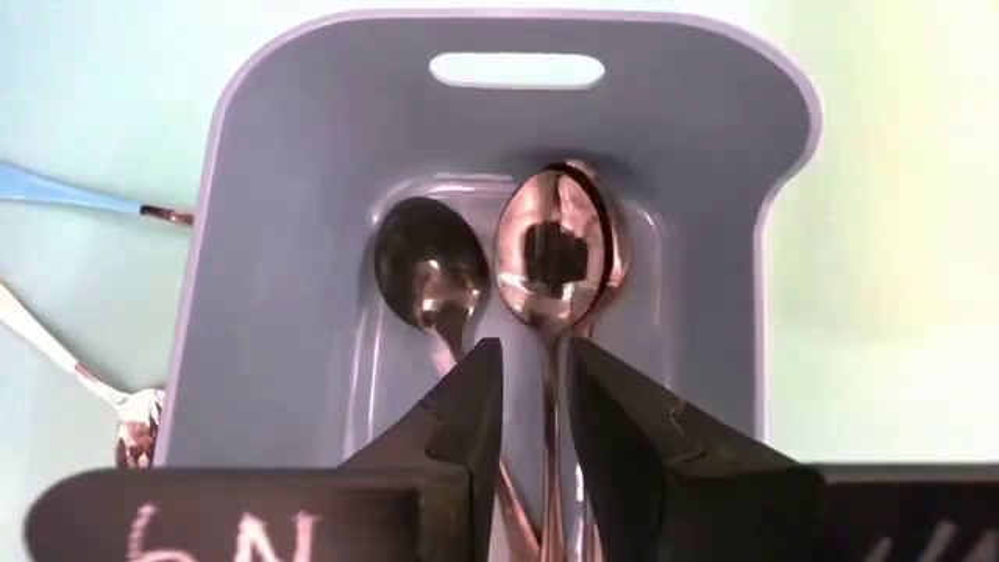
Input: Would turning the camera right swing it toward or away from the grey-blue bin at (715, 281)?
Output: toward
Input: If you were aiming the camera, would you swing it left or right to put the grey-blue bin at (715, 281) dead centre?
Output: right
